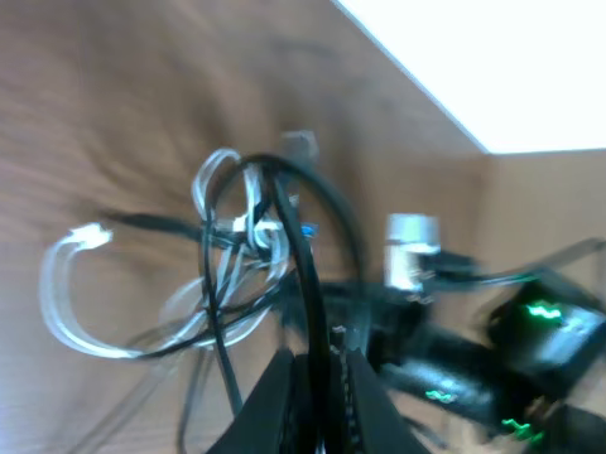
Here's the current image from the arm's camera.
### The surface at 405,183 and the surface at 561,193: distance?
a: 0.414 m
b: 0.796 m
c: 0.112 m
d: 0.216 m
a

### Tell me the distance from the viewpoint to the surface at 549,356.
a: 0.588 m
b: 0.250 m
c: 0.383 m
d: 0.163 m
b

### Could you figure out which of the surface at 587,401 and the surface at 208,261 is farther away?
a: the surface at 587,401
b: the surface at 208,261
a

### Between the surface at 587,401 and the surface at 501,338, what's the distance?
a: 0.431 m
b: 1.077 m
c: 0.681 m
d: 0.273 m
c

